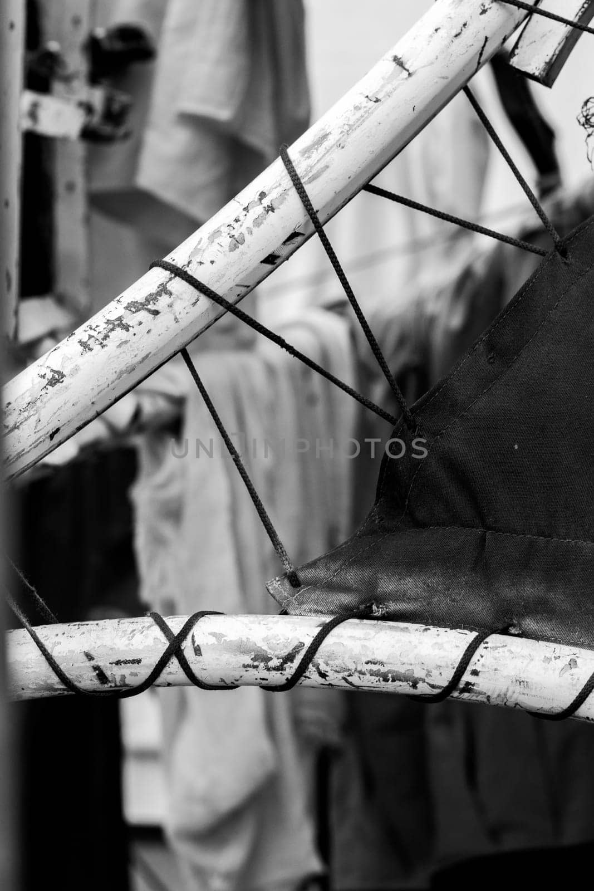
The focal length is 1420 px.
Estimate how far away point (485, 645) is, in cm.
70.4
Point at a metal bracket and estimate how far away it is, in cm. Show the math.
Pixel: (77, 115)
Endpoints: (20, 114), (126, 115)
Size in pixels = √((126 - 20)² + (115 - 114)²) = 106 px
Real size ≈ 8.0 cm
Distance from the camera = focal length · real size / size in pixels = 1420 · 8.0 / 106 = 107.2 cm
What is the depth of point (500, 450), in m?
0.741
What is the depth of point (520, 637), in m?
0.715
